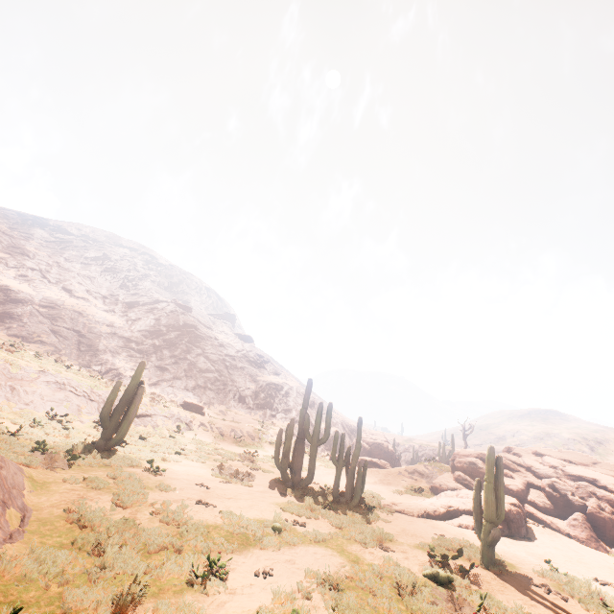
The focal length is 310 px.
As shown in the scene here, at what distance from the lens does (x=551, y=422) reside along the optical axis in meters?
71.6

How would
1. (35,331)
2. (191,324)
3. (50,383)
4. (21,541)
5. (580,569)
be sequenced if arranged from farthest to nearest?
(191,324), (35,331), (50,383), (580,569), (21,541)

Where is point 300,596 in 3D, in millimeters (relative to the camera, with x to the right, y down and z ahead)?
(-119, 5524, 5863)

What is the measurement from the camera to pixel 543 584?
897cm

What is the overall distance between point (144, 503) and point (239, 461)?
13.1 metres

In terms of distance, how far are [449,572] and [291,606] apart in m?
5.18

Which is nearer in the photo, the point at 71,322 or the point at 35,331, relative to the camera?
the point at 35,331

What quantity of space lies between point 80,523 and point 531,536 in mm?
18832

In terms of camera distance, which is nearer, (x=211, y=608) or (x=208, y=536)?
(x=211, y=608)

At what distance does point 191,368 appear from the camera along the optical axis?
45.8 meters

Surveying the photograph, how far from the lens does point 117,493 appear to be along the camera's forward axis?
804cm

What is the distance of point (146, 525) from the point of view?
7.15 meters

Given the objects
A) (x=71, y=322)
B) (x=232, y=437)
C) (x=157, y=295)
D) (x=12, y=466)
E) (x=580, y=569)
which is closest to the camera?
(x=12, y=466)

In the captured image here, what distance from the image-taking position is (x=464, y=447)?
58.3 meters

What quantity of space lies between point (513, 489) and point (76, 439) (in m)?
24.1

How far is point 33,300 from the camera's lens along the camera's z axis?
42344 millimetres

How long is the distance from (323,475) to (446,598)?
16233 millimetres

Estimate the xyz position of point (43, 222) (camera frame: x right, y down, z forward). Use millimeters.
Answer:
(-62781, -20241, 73188)

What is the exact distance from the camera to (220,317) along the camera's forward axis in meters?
73.2

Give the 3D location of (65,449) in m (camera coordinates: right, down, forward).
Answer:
(-9.27, 5.47, 11.80)

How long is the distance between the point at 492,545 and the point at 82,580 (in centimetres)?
1081

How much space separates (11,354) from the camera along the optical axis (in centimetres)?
1889

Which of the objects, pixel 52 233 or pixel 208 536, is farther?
pixel 52 233
